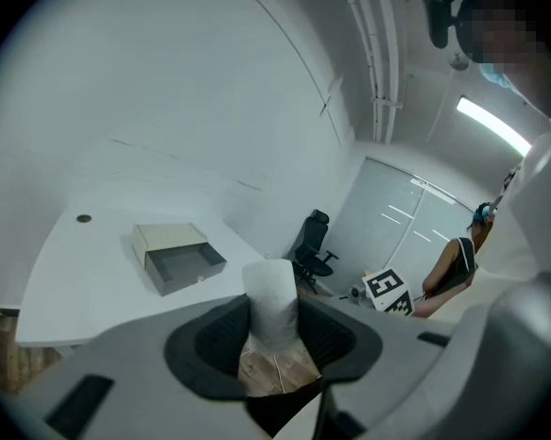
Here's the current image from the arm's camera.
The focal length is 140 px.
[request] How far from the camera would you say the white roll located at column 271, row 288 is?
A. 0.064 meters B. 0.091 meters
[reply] B
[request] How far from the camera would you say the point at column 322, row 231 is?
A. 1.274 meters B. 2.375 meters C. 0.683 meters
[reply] B
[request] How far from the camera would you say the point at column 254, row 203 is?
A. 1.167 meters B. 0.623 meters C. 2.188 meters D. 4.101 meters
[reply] A
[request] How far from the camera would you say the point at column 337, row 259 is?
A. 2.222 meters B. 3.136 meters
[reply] A
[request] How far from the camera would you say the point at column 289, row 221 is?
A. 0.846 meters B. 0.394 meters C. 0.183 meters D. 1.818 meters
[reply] D
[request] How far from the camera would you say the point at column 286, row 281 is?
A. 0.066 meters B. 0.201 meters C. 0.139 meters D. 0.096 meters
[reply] D
